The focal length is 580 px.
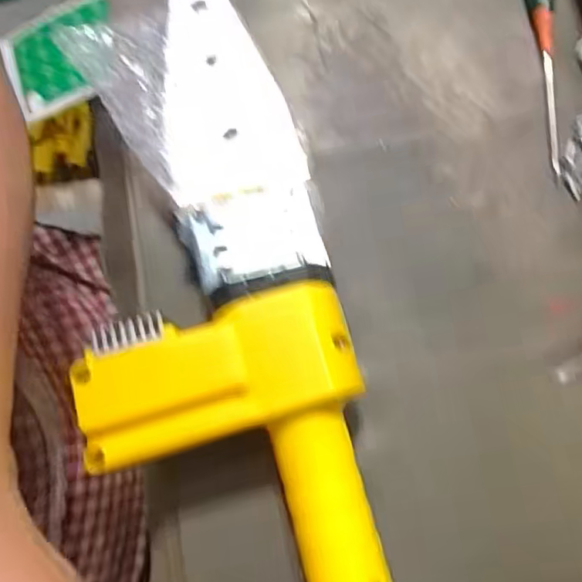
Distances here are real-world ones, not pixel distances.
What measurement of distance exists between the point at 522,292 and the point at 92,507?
9.25 inches

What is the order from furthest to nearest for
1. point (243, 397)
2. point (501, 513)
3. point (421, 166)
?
point (421, 166) → point (501, 513) → point (243, 397)

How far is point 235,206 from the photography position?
0.281m

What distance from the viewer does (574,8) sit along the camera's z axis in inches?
12.46

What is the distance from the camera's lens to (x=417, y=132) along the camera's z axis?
0.316 meters

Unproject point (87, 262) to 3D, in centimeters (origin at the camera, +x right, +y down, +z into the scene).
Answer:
(-14.3, -2.2, 42.6)

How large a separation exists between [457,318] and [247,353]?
11.4cm

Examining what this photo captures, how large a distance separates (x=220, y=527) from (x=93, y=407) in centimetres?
8.7

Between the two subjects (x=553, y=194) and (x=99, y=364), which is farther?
(x=553, y=194)

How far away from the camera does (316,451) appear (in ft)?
0.816

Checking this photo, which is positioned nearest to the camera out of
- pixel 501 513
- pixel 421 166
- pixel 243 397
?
pixel 243 397

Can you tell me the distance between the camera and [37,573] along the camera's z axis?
171 mm

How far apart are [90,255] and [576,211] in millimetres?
323

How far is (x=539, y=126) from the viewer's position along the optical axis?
308 millimetres

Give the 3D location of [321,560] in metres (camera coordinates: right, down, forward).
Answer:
(0.013, 0.105, 0.239)

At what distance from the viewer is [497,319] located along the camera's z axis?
0.962 feet

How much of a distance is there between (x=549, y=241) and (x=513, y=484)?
0.403ft

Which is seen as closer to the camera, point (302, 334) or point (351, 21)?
point (302, 334)

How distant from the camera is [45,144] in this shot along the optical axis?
104.9 centimetres

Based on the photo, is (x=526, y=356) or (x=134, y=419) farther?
(x=526, y=356)

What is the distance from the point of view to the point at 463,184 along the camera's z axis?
30.7 centimetres

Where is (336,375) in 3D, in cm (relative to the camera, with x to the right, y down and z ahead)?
(2.0, 3.5, 24.6)

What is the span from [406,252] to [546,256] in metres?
0.073
